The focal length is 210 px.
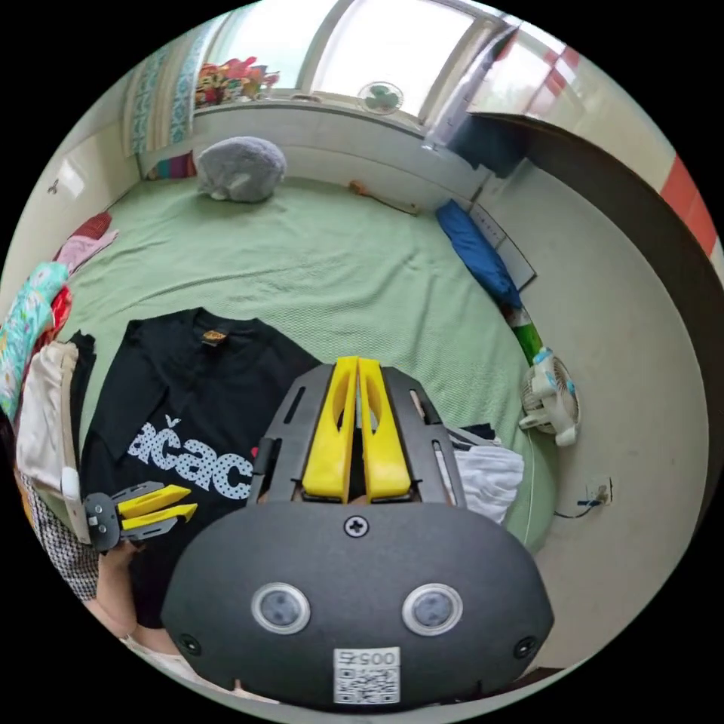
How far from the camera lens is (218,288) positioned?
0.399 meters

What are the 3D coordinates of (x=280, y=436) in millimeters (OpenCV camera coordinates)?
(-31, 26, 72)

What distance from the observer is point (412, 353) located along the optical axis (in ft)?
1.513

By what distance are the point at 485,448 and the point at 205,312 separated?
0.591m

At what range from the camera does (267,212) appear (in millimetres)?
598

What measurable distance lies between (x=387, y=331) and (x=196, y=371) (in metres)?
0.399

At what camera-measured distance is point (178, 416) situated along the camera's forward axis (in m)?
0.263

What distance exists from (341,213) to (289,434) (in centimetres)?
88.5

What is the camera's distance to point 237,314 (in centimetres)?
37.9

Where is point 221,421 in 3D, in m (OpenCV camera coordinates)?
(-0.232, 0.091, 0.289)

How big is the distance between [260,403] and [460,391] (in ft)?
1.380

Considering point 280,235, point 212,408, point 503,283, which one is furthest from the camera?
point 503,283

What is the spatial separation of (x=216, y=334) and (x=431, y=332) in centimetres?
48.4

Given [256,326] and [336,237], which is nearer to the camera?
[256,326]

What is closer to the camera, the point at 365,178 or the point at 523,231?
the point at 523,231

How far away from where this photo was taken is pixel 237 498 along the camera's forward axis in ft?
0.800

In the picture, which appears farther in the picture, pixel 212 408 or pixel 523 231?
pixel 523 231

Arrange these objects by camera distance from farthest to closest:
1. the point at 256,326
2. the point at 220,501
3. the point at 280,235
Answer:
the point at 280,235 > the point at 256,326 > the point at 220,501

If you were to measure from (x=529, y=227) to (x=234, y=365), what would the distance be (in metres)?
1.175

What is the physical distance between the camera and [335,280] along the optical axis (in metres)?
0.512

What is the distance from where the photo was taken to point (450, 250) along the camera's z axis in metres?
0.798

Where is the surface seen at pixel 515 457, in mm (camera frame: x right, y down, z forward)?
(288, 175, 313)

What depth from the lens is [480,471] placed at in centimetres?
28.3
